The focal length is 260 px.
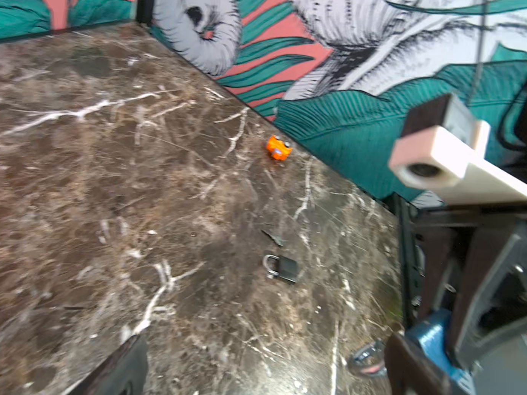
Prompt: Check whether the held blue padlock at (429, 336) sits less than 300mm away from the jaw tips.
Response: yes

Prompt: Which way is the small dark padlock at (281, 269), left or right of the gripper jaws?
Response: right

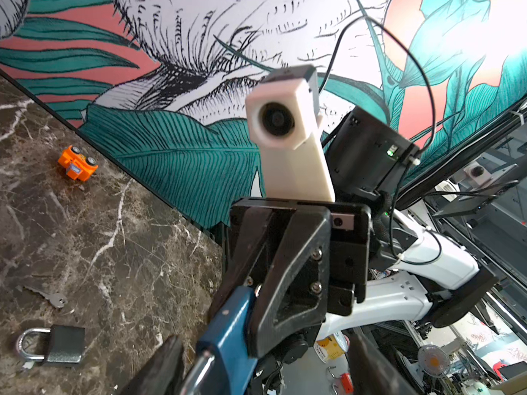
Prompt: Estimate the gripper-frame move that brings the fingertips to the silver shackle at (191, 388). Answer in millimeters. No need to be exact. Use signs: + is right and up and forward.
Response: (-23, -2, -11)

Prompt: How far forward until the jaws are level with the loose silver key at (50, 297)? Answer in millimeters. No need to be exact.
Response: 131

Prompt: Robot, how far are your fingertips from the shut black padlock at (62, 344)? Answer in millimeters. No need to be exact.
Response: 241

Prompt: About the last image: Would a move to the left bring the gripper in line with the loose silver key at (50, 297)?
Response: yes

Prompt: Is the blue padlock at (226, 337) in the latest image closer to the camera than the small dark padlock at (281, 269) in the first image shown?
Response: yes

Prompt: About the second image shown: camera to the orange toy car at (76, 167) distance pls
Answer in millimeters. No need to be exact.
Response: 358

